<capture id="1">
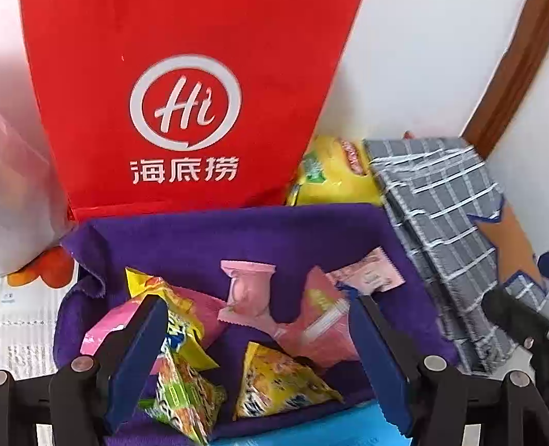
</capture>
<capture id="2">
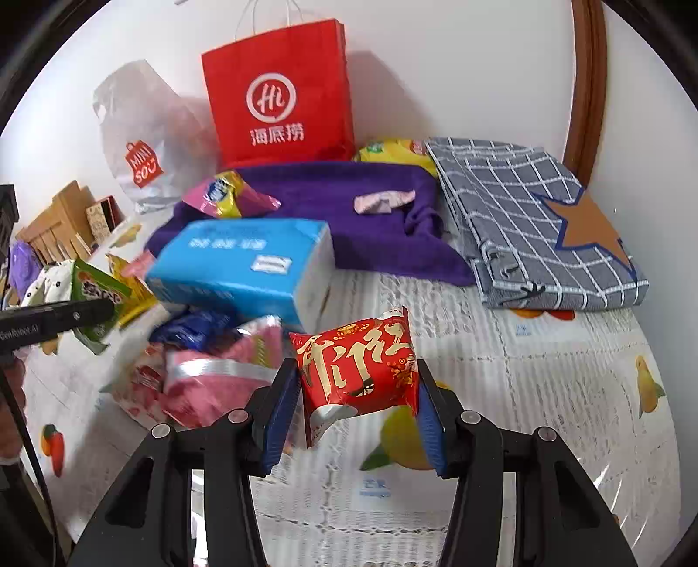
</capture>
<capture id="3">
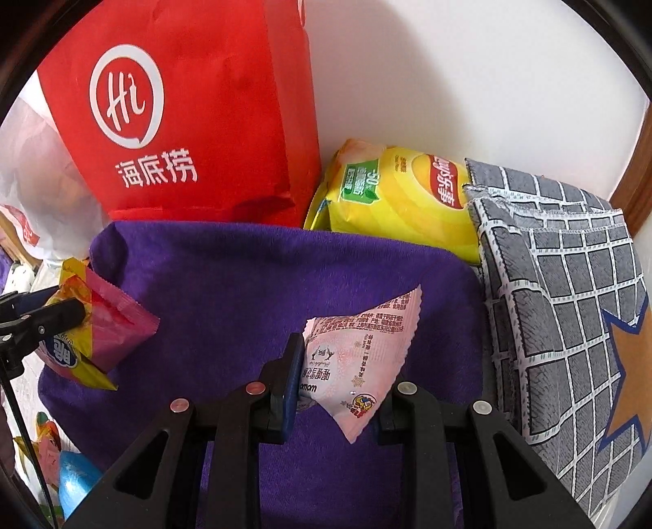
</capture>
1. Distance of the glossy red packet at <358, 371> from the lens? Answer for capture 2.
Around 99 mm.
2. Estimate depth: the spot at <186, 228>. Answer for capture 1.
Around 307 mm.
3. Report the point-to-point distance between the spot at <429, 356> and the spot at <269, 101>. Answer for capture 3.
Around 164 mm.
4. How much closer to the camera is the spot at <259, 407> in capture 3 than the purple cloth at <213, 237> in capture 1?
249 mm.
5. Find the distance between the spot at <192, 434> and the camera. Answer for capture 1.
Around 158 mm.
